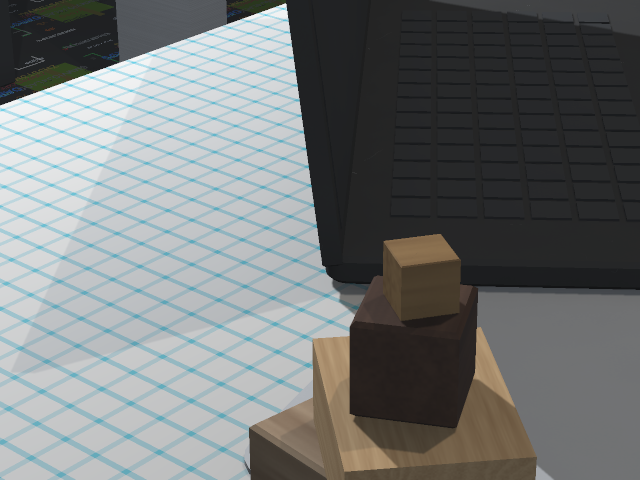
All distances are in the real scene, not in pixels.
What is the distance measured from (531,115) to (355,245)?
0.514 ft

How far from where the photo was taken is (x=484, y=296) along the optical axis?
2.076 feet

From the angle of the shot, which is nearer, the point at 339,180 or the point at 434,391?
the point at 434,391

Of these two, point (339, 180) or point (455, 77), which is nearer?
point (339, 180)

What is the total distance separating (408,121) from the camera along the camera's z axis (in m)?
0.759

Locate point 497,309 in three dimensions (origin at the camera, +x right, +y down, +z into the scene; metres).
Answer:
(0.067, 0.026, 0.623)

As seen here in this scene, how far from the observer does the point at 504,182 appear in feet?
2.286

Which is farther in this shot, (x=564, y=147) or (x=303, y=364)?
(x=564, y=147)

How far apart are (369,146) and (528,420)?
214mm

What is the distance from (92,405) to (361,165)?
0.198 meters

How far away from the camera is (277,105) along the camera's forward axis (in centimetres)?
82.0

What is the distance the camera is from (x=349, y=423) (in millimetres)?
458

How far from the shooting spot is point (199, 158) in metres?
0.761

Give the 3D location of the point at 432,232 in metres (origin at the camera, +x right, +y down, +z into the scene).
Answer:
(0.045, -0.003, 0.656)

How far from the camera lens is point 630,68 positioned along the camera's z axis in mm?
822

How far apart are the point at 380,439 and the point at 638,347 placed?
177mm

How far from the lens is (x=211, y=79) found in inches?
33.60

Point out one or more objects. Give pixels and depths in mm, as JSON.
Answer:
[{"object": "block", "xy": [421, 277], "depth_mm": 443}]
